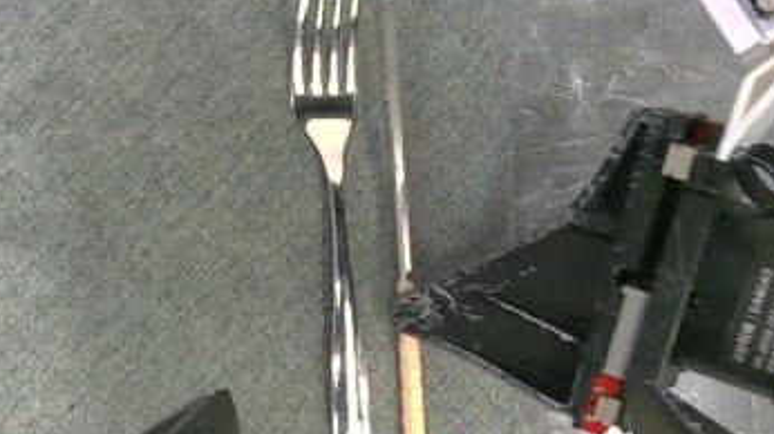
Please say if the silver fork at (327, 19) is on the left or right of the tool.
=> That's left.
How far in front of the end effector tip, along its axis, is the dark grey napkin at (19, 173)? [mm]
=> Approximately 134 millimetres.
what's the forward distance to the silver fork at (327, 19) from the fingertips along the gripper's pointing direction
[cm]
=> About 20.7 centimetres, forward only.
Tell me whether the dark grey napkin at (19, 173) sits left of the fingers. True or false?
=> True
